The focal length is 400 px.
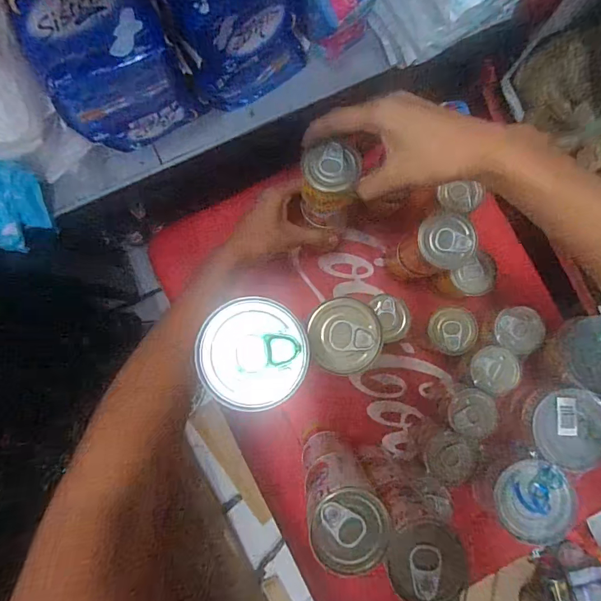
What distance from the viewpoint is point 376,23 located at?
17.65 inches

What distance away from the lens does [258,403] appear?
187 mm

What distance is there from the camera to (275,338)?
194 mm

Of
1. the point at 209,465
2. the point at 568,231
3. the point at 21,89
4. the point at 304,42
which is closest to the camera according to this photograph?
the point at 568,231

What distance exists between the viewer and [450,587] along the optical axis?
10.24 inches

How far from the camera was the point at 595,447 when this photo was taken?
42.0 cm

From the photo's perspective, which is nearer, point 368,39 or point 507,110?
point 368,39

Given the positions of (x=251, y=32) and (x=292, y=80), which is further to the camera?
(x=292, y=80)

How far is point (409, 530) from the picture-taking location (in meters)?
0.27

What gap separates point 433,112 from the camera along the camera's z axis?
27.9 centimetres

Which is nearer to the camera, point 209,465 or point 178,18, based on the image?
point 178,18

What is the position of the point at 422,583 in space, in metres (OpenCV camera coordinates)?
(0.079, 0.182, 0.260)

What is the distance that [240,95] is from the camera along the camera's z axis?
43.4 cm

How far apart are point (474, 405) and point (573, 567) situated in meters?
0.80

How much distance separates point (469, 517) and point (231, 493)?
611mm

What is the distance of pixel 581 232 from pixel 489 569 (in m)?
0.44

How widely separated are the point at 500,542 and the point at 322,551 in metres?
0.34

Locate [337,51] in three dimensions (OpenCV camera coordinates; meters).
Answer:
(0.044, -0.292, 0.460)

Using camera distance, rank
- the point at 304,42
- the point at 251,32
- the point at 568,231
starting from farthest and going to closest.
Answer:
the point at 304,42 > the point at 251,32 > the point at 568,231

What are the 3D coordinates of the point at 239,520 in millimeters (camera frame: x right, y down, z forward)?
(-140, 507, 943)

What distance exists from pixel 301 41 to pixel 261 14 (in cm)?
8.2

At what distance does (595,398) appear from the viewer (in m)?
0.42

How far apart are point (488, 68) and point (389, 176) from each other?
0.40 metres
